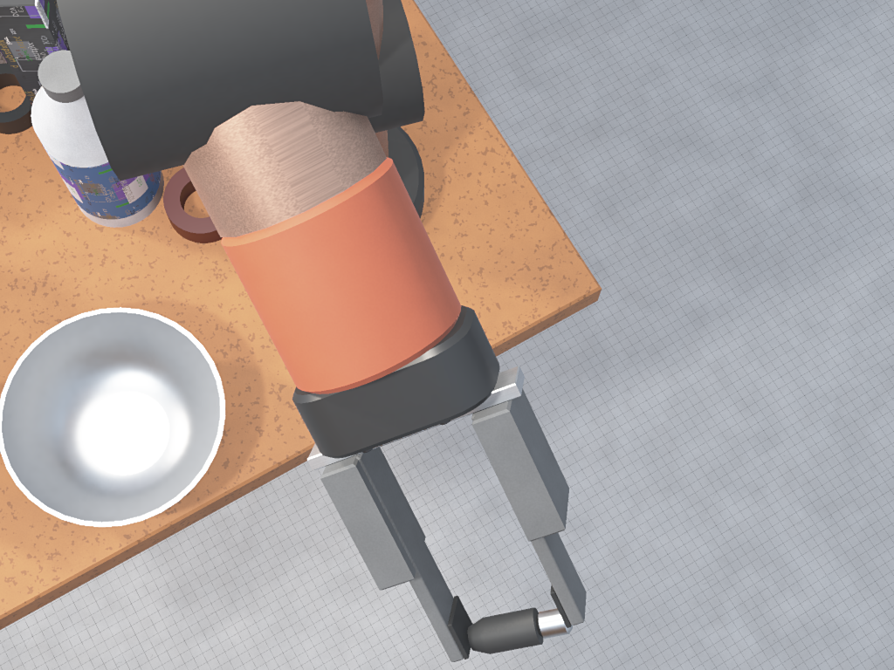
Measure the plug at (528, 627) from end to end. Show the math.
Physical size ≈ 4.2 cm
Endpoints: (468, 639), (563, 621)
Apparent size = √((563 − 468)² + (639 − 621)²) = 97 px
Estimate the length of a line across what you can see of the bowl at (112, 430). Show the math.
Physical size ≈ 14.7 cm
Endpoints: (112, 308), (112, 525)
Apparent size = 525 − 308 = 217 px
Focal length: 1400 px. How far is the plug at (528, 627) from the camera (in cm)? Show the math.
Distance from the camera = focal length × physical size ÷ apparent size = 1400 × 4.2 ÷ 97 = 60.6 cm
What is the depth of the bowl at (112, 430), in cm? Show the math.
Distance from the camera = focal length × physical size ÷ apparent size = 1400 × 14.7 ÷ 217 = 94.8 cm
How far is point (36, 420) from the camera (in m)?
0.955
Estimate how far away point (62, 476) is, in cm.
95.1
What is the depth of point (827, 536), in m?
1.902
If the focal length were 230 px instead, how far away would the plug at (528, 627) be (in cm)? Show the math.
Distance from the camera = focal length × physical size ÷ apparent size = 230 × 4.2 ÷ 97 = 10.0 cm
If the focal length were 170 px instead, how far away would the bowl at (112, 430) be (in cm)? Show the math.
Distance from the camera = focal length × physical size ÷ apparent size = 170 × 14.7 ÷ 217 = 11.5 cm
